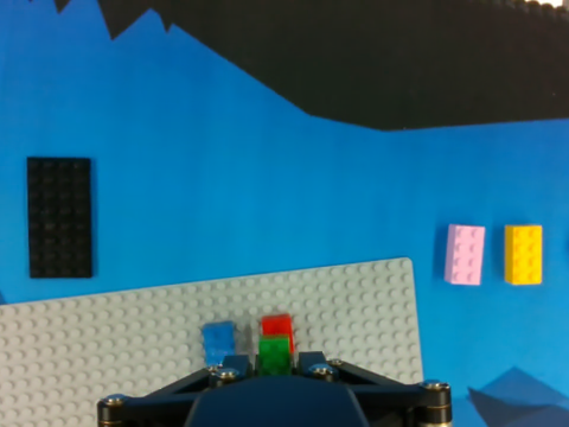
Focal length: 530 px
Q: Say the depth of the spot at <343, 151>. Give it in centimeters.
A: ~29.7 centimetres
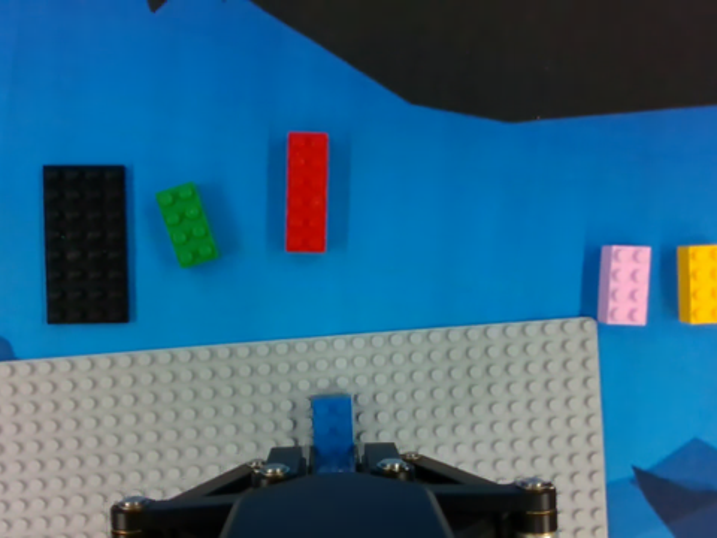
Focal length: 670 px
Q: Say the depth of the spot at <522, 434>. Give it in centimeters.
A: ~28.7 centimetres
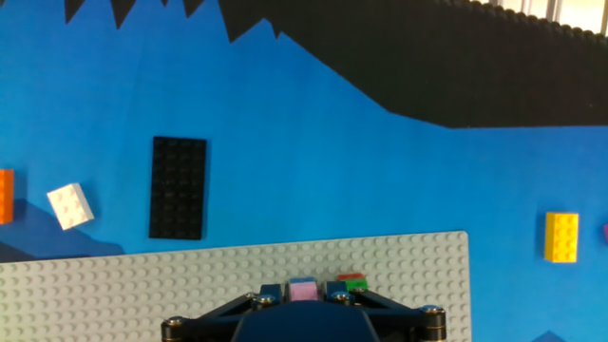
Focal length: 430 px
Q: Say the depth of the spot at <355, 161>. Give it in centimeters.
A: ~28.4 centimetres
